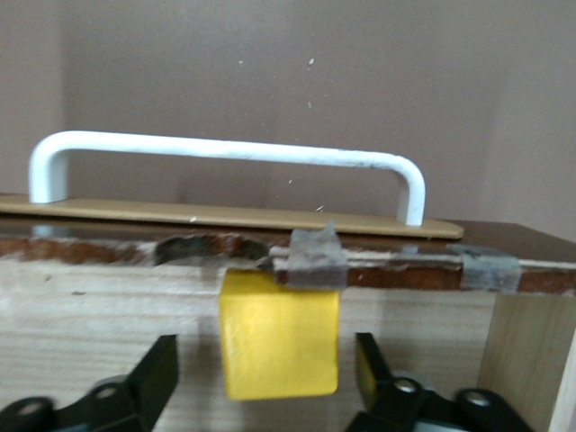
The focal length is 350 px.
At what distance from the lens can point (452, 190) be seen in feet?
1.00

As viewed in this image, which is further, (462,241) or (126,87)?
(126,87)

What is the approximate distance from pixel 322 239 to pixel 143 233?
6.4 centimetres

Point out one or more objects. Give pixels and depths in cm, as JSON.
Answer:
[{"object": "handle", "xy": [225, 148], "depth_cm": 14.1}, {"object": "drawer", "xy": [108, 306], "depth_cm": 18.3}, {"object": "yellow block", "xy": [279, 335], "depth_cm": 13.2}]

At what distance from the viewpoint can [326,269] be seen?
0.389ft

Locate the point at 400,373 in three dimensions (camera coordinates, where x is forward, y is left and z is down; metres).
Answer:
(0.203, -0.065, 0.092)

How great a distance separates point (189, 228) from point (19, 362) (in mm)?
144

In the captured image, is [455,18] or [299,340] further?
[455,18]

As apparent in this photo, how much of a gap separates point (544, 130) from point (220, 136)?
275mm

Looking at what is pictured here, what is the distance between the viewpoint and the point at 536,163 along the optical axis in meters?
0.30

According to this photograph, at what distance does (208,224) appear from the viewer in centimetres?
13.6

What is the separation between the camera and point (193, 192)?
291 mm

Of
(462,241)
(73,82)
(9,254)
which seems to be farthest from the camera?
(73,82)

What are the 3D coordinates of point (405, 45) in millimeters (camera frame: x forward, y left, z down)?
(273, -91, -136)

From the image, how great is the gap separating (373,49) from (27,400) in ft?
0.95

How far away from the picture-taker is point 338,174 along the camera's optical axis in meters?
0.29

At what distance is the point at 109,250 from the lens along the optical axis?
0.11 m

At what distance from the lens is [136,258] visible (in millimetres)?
114
